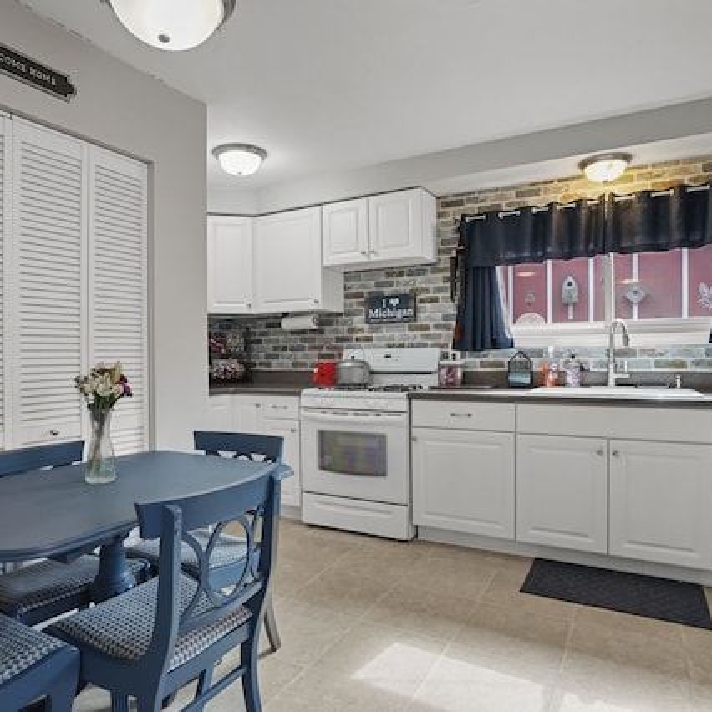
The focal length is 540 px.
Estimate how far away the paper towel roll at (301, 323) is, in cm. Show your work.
Opposite edges: (280, 323), (318, 321)
Physical span ≈ 30.7 cm
Span in the image = sqrt((318 - 280)^2 + (323 - 321)^2) = 38 px
Distance = focal length * physical span / span in the image = 540 * 30.7 / 38 = 436.3 cm
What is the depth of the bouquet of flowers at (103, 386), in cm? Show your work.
Opposite edges: (82, 399), (126, 375)
Physical span ≈ 16.2 cm
Span in the image = sqrt((126 - 82)^2 + (399 - 375)^2) = 50 px
Distance = focal length * physical span / span in the image = 540 * 16.2 / 50 = 175.0 cm
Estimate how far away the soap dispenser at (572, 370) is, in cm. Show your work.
Opposite edges: (573, 353), (573, 387)
Physical span ≈ 21.5 cm
Span in the image = 387 - 353 = 34 px
Distance = focal length * physical span / span in the image = 540 * 21.5 / 34 = 341.5 cm
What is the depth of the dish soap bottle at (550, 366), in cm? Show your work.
Opposite edges: (551, 345), (550, 387)
Physical span ≈ 27.4 cm
Span in the image = sqrt((551 - 550)^2 + (387 - 345)^2) = 42 px
Distance = focal length * physical span / span in the image = 540 * 27.4 / 42 = 352.3 cm
